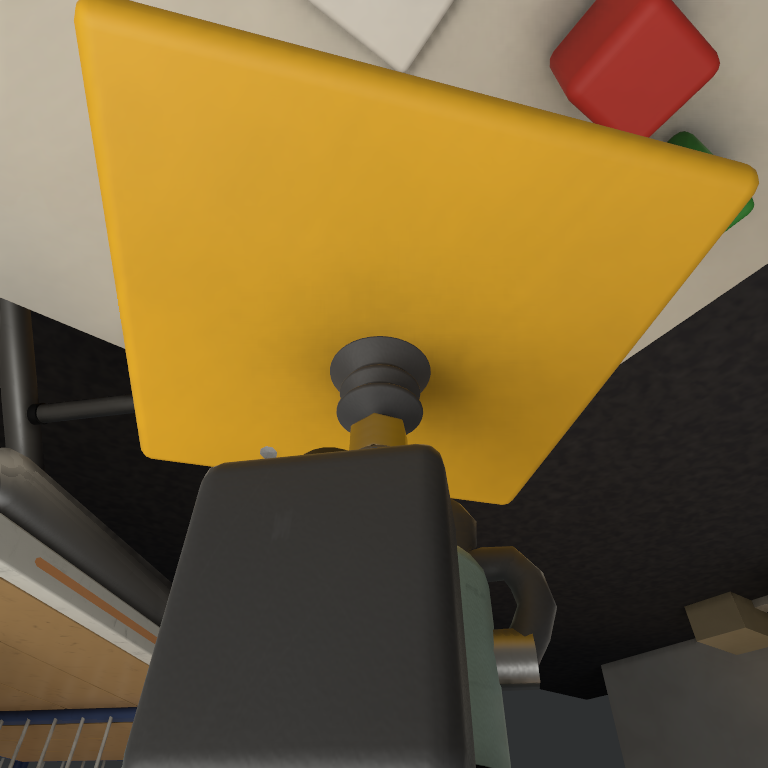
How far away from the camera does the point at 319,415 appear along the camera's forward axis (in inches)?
5.75

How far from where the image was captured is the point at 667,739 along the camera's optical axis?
321.3cm

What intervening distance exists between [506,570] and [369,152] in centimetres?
7.6

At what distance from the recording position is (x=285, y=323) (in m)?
0.122

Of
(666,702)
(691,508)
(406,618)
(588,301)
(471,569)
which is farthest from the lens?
(666,702)

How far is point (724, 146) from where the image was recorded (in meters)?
0.367

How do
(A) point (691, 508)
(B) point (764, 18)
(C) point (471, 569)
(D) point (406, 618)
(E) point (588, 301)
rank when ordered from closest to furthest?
(D) point (406, 618), (C) point (471, 569), (E) point (588, 301), (B) point (764, 18), (A) point (691, 508)

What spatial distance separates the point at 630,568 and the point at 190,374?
2881 millimetres

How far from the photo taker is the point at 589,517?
2.229 m

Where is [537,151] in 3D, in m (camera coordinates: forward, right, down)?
(0.093, 0.027, -0.040)

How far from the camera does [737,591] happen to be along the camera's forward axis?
2775 mm

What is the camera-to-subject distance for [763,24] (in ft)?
1.033

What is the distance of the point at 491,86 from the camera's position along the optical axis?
341 millimetres

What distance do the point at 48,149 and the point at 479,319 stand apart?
387mm

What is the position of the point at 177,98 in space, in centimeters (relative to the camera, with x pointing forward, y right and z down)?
(8.7, -3.3, -4.6)

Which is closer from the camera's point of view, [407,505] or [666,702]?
[407,505]

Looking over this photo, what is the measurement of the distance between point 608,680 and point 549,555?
183.7cm

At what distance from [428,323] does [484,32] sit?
0.922 feet

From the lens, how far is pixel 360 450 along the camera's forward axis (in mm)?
68

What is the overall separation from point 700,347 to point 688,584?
69.17 inches

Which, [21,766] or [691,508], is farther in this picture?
[691,508]

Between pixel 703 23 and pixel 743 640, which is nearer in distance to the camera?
pixel 703 23

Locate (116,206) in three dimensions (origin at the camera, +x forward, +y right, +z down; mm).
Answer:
(101, -50, -33)
